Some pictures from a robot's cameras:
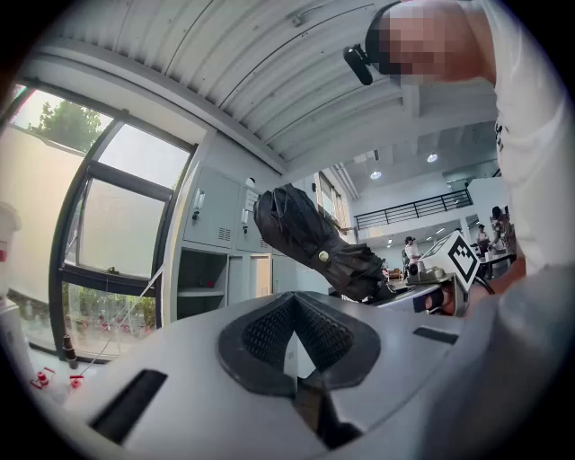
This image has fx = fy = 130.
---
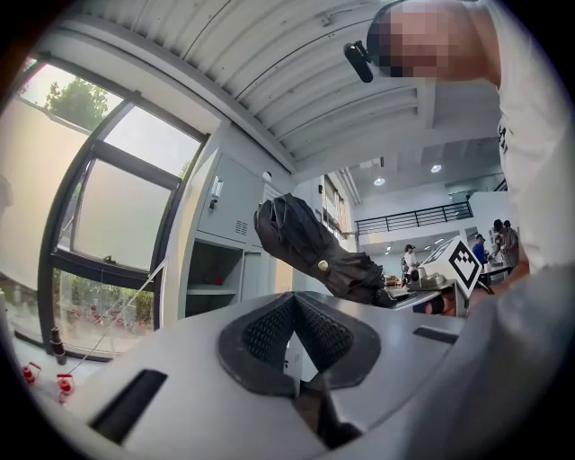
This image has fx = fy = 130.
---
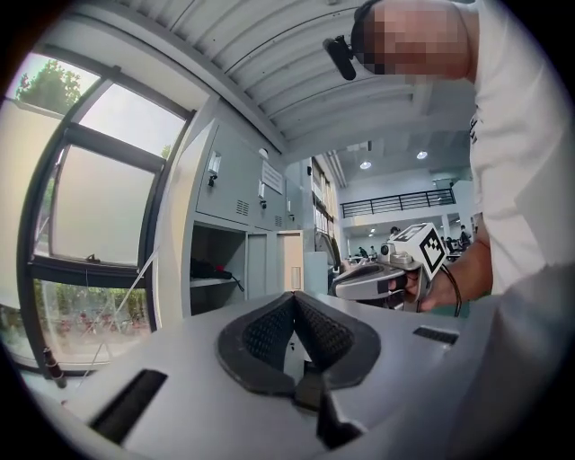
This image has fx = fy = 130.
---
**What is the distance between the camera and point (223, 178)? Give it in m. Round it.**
Around 0.5m.

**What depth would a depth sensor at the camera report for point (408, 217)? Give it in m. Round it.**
Around 4.4m.

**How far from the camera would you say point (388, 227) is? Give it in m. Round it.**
Around 5.0m.

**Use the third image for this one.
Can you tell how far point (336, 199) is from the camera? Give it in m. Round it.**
Around 5.5m.

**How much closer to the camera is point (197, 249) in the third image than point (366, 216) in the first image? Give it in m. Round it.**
4.6m.

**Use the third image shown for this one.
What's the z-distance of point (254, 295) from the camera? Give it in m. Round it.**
Around 0.6m.

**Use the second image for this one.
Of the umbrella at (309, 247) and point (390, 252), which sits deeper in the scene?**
Point (390, 252).

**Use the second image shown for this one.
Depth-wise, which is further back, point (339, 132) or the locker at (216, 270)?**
Point (339, 132).

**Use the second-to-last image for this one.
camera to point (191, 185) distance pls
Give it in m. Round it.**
Around 0.7m.

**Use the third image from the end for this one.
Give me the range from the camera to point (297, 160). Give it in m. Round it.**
Around 1.9m.

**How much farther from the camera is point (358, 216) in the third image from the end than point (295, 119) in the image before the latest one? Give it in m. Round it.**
4.1m.

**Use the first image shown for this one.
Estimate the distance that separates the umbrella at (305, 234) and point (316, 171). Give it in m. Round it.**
Around 1.9m.

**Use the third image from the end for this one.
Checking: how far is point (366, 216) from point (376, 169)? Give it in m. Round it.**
Around 2.0m.

